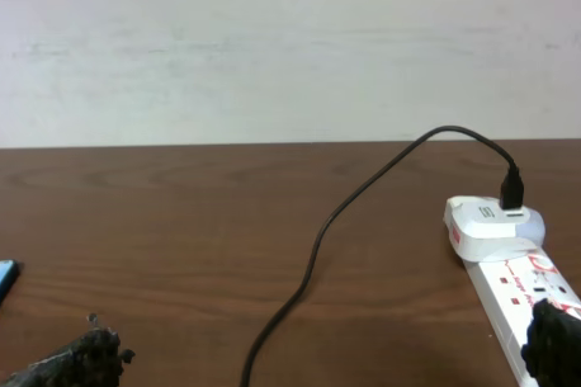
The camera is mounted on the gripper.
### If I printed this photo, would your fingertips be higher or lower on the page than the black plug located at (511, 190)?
In the photo, the fingertips appear lower than the black plug located at (511, 190).

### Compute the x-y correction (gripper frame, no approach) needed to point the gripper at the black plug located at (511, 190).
Move 16 cm right and 5 cm down.

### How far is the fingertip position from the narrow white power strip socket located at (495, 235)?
I'd put it at 27 cm.

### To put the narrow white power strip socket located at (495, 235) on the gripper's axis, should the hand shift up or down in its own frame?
Go down.

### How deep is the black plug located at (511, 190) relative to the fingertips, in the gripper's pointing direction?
About 23 cm, forward only.

